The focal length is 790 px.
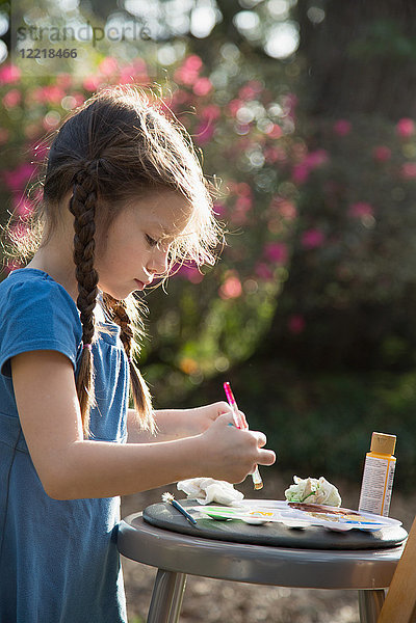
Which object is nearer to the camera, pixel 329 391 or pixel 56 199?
pixel 56 199

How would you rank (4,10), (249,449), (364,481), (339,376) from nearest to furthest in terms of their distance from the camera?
(249,449) → (364,481) → (4,10) → (339,376)

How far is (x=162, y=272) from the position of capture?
136 centimetres

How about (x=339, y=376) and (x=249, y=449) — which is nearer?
(x=249, y=449)

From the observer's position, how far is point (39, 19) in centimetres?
460

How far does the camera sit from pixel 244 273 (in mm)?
4762

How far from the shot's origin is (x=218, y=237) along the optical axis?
15.3ft

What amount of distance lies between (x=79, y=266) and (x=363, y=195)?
166 inches

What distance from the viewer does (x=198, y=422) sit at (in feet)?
4.93

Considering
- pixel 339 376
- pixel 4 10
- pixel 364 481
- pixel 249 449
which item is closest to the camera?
pixel 249 449

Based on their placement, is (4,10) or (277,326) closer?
(4,10)

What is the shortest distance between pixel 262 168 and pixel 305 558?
12.9ft

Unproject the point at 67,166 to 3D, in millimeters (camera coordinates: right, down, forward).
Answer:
(-230, -236, 1290)

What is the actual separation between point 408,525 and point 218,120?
2.51 meters

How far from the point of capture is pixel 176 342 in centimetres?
525

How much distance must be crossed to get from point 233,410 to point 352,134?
14.2 feet

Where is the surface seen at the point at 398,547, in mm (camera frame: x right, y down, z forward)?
(304, 377, 1262)

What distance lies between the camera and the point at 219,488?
1.45 metres

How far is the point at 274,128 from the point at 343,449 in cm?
203

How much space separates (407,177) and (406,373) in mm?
1454

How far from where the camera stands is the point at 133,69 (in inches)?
172

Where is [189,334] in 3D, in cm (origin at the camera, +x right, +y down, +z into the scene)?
(-12, 15, 519)

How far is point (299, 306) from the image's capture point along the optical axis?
19.1 feet
